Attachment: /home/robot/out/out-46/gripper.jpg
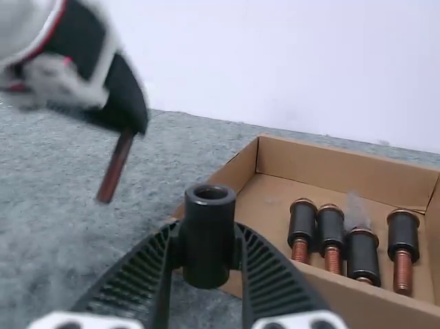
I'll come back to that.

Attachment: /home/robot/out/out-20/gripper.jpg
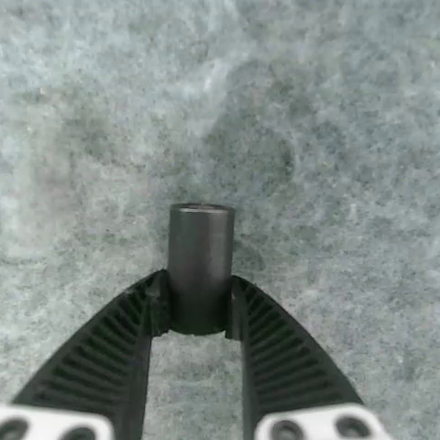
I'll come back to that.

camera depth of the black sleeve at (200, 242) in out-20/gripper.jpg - 11.4 cm
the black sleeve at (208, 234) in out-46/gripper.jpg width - 2.0 cm
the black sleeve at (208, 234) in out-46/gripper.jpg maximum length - 3.8 cm
